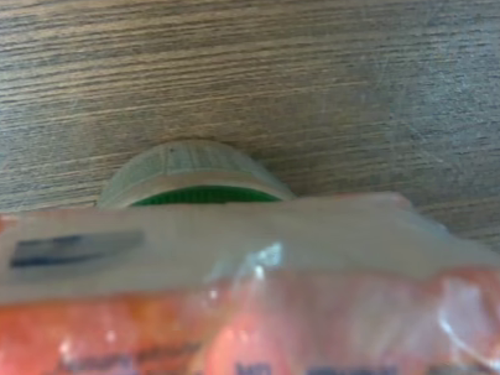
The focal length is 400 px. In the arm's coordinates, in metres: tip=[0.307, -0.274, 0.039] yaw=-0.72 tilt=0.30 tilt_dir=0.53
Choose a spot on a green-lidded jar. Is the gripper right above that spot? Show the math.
Green-lidded jar: at (188, 171)
Where the gripper would land: (196, 229)
Gap right in the picture ≈ -0.004 m
Gap up in the picture ≈ 0.027 m
Picture right, in the arm's axes = (cos(yaw), sin(yaw)) = (cos(-0.72), sin(-0.72)) = (0.752, -0.659)
Picture up, in the arm's axes = (-sin(yaw), cos(yaw)) = (0.659, 0.752)
Move = gap right × picture right + gap up × picture up = -0.004 × (0.752, -0.659) + 0.027 × (0.659, 0.752) = (0.015, 0.023) m
Goal = tip + move = (0.307, -0.274) + (0.015, 0.023) = (0.322, -0.251) m
Length of the move = √(0.015² + 0.023²) = 0.027 m
Lined up (within 0.02 m)? 0.027 ≥ 0.02, so no
